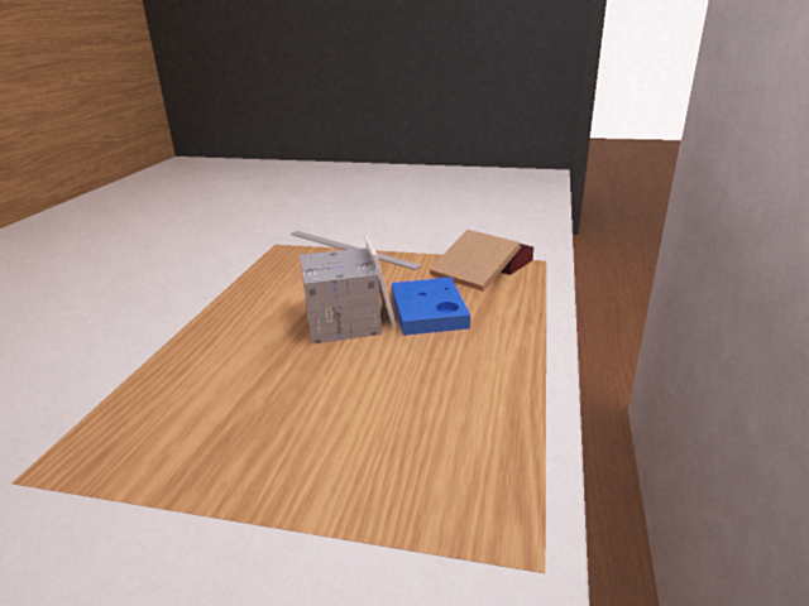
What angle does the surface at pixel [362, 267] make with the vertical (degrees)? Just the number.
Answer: 90
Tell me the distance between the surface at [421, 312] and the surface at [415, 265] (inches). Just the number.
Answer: 7.1
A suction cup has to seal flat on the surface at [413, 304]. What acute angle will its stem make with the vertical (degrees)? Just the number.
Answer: 0
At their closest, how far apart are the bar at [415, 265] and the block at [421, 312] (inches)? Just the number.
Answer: 3.0
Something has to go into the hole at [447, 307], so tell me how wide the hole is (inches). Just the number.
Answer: 1.1
